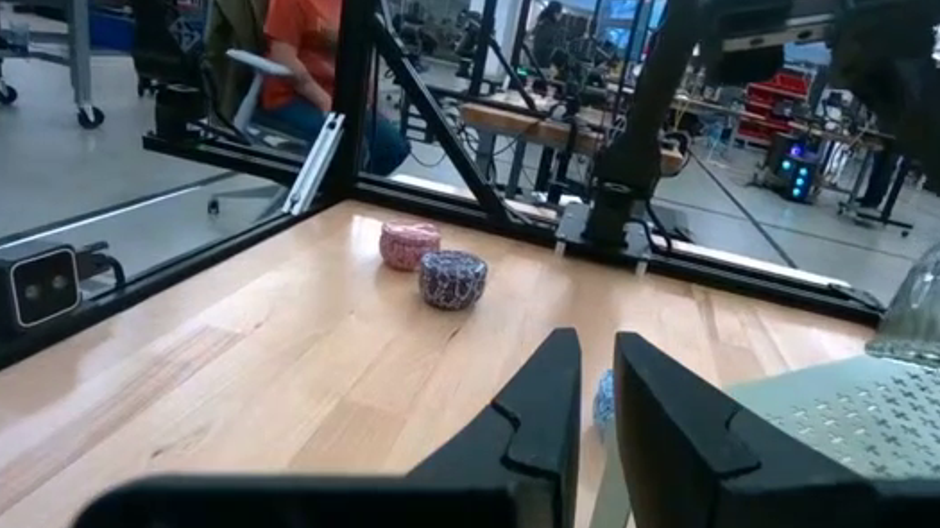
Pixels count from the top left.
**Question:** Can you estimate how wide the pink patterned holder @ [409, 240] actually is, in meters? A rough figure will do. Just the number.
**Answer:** 0.06

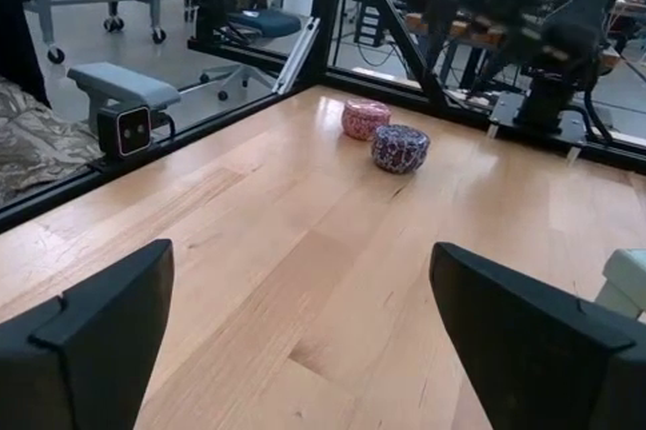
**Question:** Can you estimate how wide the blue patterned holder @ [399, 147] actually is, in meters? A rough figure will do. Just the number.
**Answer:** 0.06

